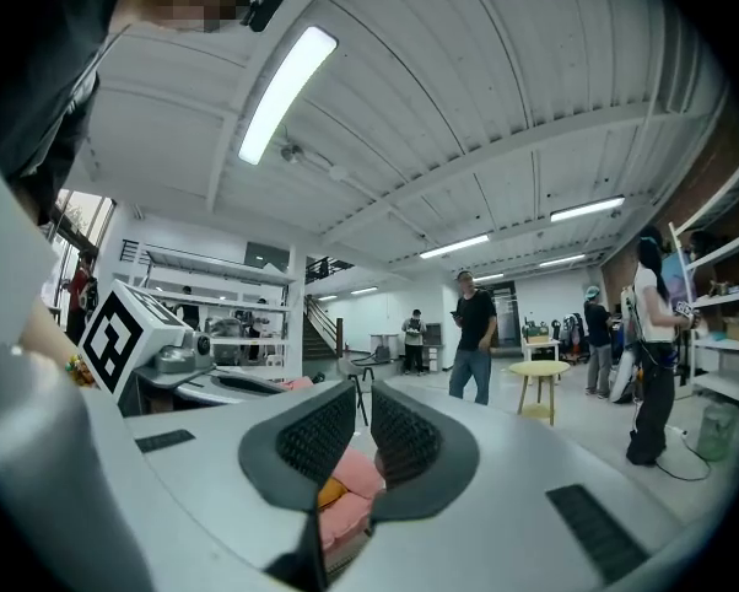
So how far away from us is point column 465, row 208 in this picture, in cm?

260.4 cm.

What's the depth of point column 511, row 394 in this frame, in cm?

244.7 cm.

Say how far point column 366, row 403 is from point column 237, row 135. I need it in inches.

153.2 in.

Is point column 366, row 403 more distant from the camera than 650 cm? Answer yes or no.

No.

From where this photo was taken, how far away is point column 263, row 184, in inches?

80.0 in.

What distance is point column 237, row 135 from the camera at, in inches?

49.5 in.

